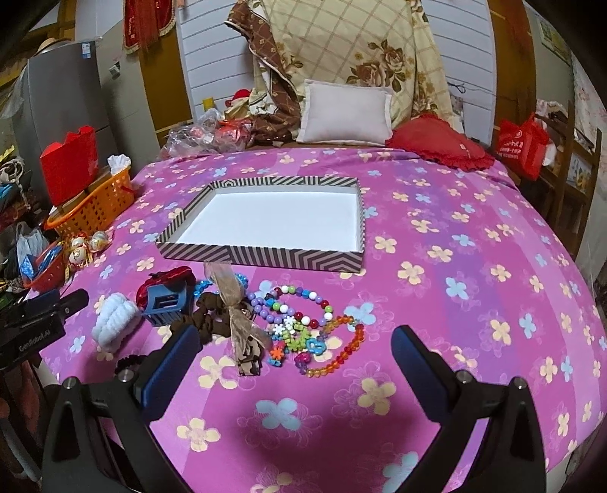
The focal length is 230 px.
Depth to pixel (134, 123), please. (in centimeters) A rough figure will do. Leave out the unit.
117
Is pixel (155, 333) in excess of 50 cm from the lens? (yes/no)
No.
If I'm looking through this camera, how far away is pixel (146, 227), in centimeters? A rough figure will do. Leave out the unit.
45
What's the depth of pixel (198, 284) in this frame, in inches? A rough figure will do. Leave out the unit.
12
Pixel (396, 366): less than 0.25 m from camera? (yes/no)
Yes.
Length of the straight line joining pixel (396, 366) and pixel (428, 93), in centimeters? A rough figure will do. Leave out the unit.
110
